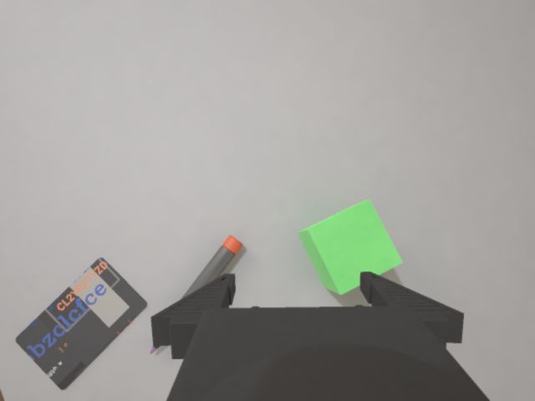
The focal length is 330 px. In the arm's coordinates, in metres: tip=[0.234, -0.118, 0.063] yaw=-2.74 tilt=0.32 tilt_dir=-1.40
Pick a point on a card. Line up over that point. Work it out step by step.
Card: at (81, 323)
Spot straight below the gripper: (277, 268)
Gap right in the picture ≈ -0.150 m
Gap up in the picture ≈ -0.039 m
Picture right, in the arm's axes = (cos(yaw), sin(yaw)) = (cos(-2.74), sin(-2.74)) = (-0.920, -0.391)
Picture up, in the arm's axes = (-sin(yaw), cos(yaw)) = (0.391, -0.920)
Move = gap right × picture right + gap up × picture up = -0.150 × (-0.920, -0.391) + (-0.039) × (0.391, -0.920) = (0.123, 0.095) m
Goal = tip + move = (0.234, -0.118) + (0.123, 0.095) = (0.357, -0.023) m
Length of the move = √(0.123² + 0.095²) = 0.155 m
Lined up before the move (within 0.02 m)? 0.155 ≥ 0.02, so no
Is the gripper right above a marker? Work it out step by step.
Marker: at (214, 266)
Spot straight below the gripper: (277, 268)
Gap right in the picture ≈ -0.049 m
Gap up in the picture ≈ 0.002 m
Picture right, in the arm's axes = (cos(yaw), sin(yaw)) = (cos(-2.74), sin(-2.74)) = (-0.920, -0.391)
Picture up, in the arm's axes = (-sin(yaw), cos(yaw)) = (0.391, -0.920)
Move = gap right × picture right + gap up × picture up = -0.049 × (-0.920, -0.391) + 0.002 × (0.391, -0.920) = (0.046, 0.017) m
Goal = tip + move = (0.234, -0.118) + (0.046, 0.017) = (0.280, -0.101) m
Length of the move = √(0.046² + 0.017²) = 0.049 m
Lined up (within 0.02 m)? 0.049 ≥ 0.02, so no
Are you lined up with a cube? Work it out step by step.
Cube: at (349, 247)
Spot straight below the gripper: (277, 268)
Gap right in the picture ≈ 0.046 m
Gap up in the picture ≈ 0.016 m
Picture right, in the arm's axes = (cos(yaw), sin(yaw)) = (cos(-2.74), sin(-2.74)) = (-0.920, -0.391)
Picture up, in the arm's axes = (-sin(yaw), cos(yaw)) = (0.391, -0.920)
Move = gap right × picture right + gap up × picture up = 0.046 × (-0.920, -0.391) + 0.016 × (0.391, -0.920) = (-0.036, -0.033) m
Goal = tip + move = (0.234, -0.118) + (-0.036, -0.033) = (0.198, -0.151) m
Length of the move = √((-0.036)² + (-0.033)²) = 0.049 m
Lined up (within 0.02 m)? 0.049 ≥ 0.02, so no
